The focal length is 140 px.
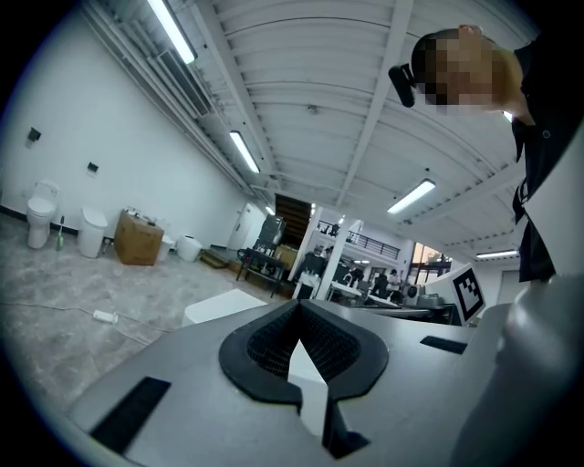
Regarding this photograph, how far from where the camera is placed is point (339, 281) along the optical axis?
10.878ft

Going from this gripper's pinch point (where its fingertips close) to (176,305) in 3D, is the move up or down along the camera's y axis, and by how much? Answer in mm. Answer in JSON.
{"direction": "down", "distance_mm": 812}

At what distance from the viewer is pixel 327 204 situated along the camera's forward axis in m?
3.644

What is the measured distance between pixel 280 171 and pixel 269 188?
2.714 ft

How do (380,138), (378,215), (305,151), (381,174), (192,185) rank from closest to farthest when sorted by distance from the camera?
(380,138), (381,174), (305,151), (192,185), (378,215)

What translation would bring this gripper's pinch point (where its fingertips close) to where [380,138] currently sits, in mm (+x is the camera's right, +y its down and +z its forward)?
(1109, -1297, 1320)

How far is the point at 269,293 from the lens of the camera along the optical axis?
317.4cm

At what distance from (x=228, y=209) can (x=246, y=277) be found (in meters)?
2.331

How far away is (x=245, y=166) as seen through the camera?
3475 mm

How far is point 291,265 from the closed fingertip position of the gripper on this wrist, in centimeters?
363.5

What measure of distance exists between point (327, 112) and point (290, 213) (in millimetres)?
3405

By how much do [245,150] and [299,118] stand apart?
1.126 meters

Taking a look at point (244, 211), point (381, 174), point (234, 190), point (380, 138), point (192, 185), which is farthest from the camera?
point (244, 211)

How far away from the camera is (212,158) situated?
280.3 cm

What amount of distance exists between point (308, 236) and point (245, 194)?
2898 millimetres

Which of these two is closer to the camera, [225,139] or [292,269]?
[225,139]

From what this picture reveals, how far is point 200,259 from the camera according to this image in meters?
3.227

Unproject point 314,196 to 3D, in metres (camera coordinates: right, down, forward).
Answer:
(0.537, -1.040, 3.837)

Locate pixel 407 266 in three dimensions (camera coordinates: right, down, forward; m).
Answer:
(5.239, 1.584, 5.356)

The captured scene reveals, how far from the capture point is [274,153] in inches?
104.54

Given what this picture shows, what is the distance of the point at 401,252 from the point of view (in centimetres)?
553.0

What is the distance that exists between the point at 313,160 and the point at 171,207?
3.142 meters

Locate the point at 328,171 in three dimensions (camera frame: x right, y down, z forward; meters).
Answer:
(0.658, -1.257, 2.622)

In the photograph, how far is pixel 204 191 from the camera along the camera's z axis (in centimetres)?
312.9

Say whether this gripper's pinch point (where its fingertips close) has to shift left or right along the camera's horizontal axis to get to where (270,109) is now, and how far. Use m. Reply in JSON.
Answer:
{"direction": "left", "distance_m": 0.370}

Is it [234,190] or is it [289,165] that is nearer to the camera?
[289,165]

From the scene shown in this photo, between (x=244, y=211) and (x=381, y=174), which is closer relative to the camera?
(x=381, y=174)
